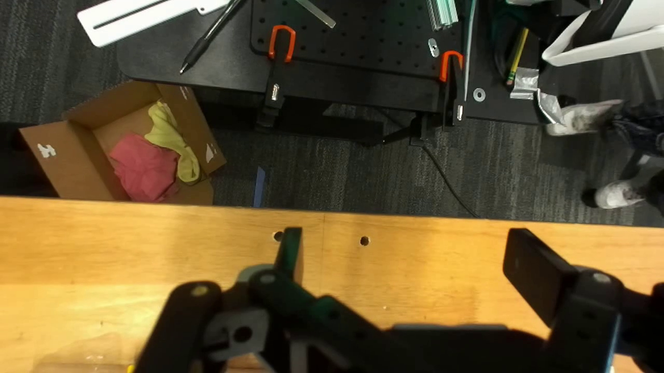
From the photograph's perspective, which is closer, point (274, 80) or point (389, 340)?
point (389, 340)

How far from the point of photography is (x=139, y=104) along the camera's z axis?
116.9 cm

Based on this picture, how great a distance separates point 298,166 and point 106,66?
26.63 inches

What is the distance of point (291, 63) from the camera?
1.585 ft

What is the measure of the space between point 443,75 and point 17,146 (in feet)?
3.78

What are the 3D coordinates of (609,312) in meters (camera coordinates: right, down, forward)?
(0.067, 0.030, 0.092)

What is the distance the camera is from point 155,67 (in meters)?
0.45

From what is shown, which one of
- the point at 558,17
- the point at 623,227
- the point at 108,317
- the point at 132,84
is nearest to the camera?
the point at 108,317

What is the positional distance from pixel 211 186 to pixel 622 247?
1.03 meters

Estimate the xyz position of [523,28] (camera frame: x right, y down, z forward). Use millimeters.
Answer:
(280, -237, 561)

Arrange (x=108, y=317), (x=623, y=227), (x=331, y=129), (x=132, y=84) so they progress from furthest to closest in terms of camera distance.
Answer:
1. (x=331, y=129)
2. (x=132, y=84)
3. (x=623, y=227)
4. (x=108, y=317)

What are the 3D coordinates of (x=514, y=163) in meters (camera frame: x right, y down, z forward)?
(0.744, -0.101, 1.561)

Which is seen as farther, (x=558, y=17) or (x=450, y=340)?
(x=558, y=17)

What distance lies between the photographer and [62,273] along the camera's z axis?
0.30m

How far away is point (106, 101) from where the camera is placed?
100.5 cm

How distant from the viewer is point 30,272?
0.29m

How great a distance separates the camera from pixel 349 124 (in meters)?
1.34

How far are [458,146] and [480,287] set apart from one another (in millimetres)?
1195

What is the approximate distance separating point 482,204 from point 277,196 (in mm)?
813

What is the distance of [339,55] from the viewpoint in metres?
0.49

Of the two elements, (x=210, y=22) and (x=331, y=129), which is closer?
(x=210, y=22)

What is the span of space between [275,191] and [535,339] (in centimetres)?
126.9

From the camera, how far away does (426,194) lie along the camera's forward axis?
57.58 inches
